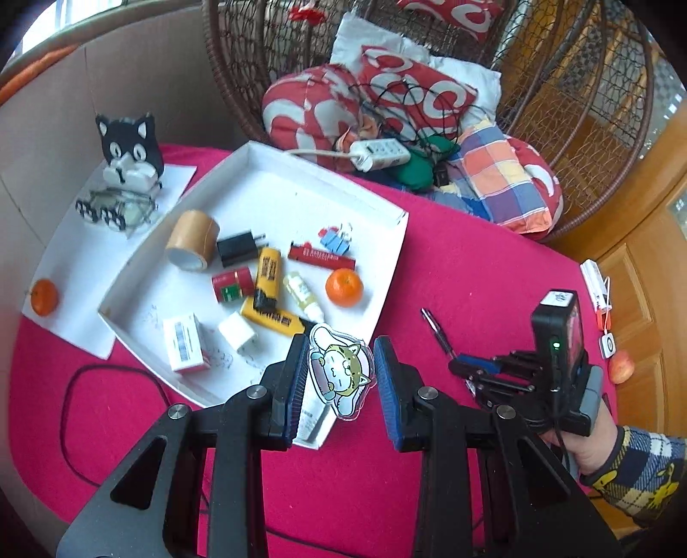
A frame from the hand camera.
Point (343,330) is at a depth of 28.1 cm.
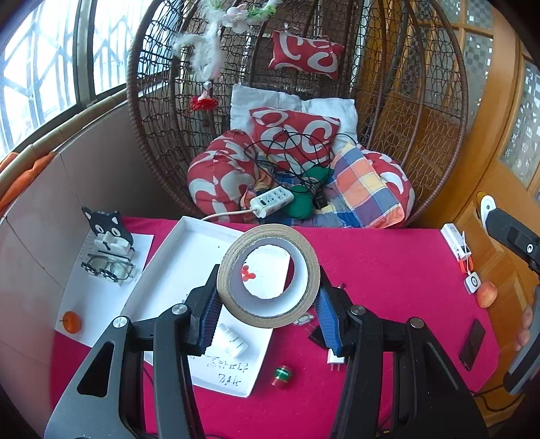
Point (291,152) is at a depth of 78.3 cm.
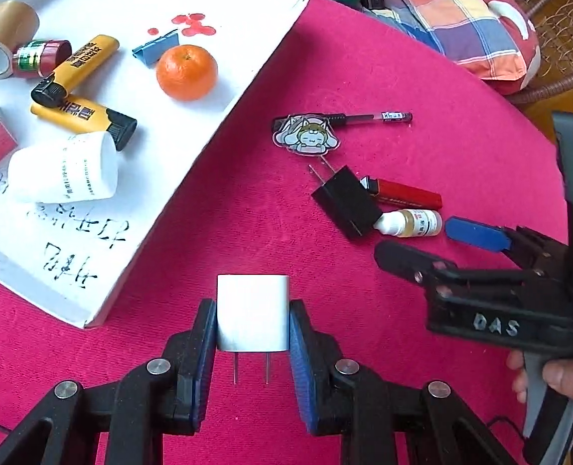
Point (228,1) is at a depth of 23.3 cm.
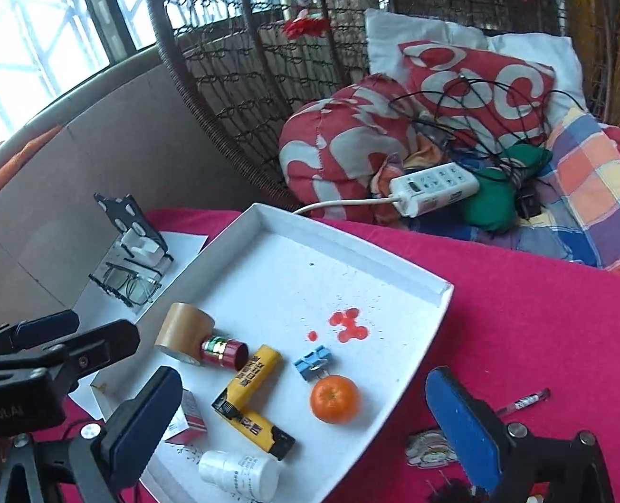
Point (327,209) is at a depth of 37.0 cm.
